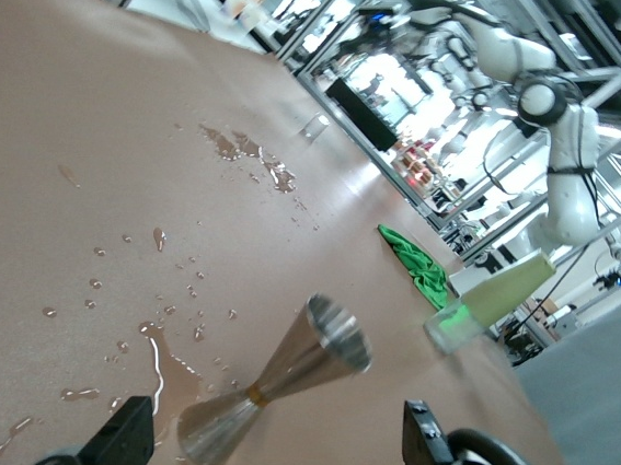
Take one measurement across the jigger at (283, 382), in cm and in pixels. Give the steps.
Real span ≈ 12.8 cm
Edges: (195, 462), (354, 318)
Span in the image = √((354 − 195)² + (462 − 318)²) = 215 px
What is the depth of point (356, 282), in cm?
66.0
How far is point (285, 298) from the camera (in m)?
0.459
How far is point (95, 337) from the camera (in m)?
0.252
